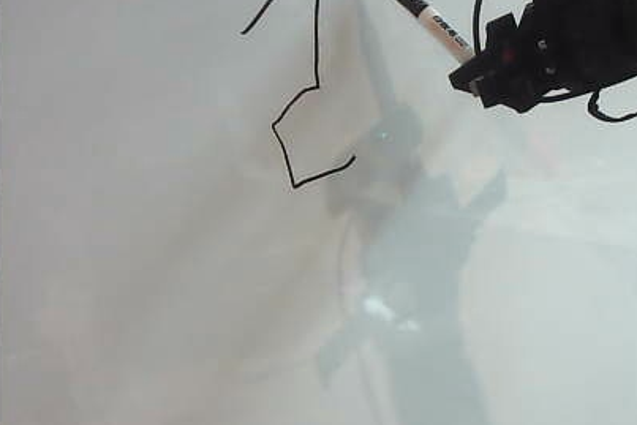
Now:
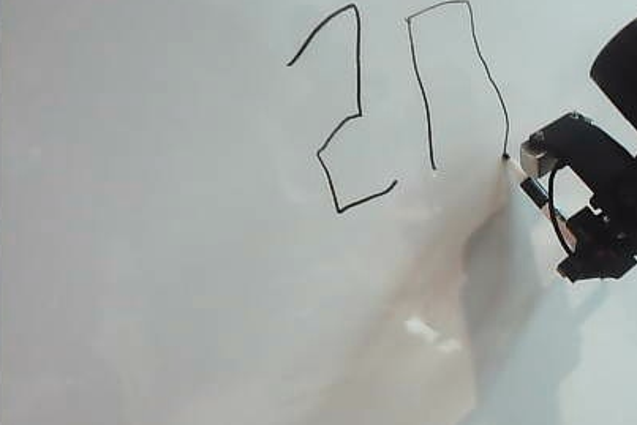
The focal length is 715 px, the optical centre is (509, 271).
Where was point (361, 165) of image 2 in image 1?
[318, 139]
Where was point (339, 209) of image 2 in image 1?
[294, 184]
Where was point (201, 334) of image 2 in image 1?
[149, 309]
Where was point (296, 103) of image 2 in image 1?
[251, 73]
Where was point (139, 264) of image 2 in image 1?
[84, 236]
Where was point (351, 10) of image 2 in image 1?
out of view
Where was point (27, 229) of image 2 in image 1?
out of view
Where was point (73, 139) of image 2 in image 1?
[14, 104]
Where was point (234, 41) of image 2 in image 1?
[186, 7]
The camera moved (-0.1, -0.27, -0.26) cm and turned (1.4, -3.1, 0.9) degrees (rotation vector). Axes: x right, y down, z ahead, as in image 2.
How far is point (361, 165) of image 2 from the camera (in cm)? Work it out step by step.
Same point in image 1: (318, 139)
Lens distortion: small
Without the rotation = (318, 139) rotated by (-1.4, 3.1, -0.9) degrees = (358, 161)
Shift in y = 161 - 165 = -4 px, too small to triangulate
Depth by eye ≈ 55.7 cm
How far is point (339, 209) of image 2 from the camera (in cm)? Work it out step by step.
Same point in image 1: (294, 184)
Lens distortion: small
Without the rotation = (294, 184) rotated by (-1.4, 3.1, -0.9) degrees = (335, 206)
Shift in x = 335 - 339 = -4 px, too small to triangulate
Depth by eye ≈ 55.4 cm
